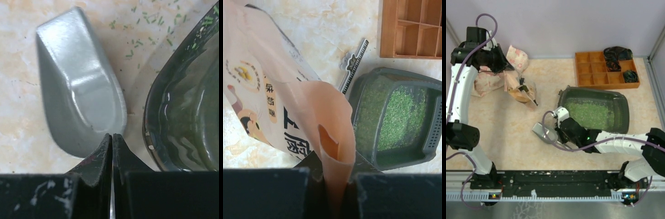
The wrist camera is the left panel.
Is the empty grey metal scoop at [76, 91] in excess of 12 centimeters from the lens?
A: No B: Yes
B

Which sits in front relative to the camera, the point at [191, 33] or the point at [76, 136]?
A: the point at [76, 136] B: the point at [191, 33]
B

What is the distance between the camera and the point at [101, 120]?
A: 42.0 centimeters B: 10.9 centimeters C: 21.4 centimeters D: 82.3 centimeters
C

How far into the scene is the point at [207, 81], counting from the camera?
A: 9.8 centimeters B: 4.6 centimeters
A

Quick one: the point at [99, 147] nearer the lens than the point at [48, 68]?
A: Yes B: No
A

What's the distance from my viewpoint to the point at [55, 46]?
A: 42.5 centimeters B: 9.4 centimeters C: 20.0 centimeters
C

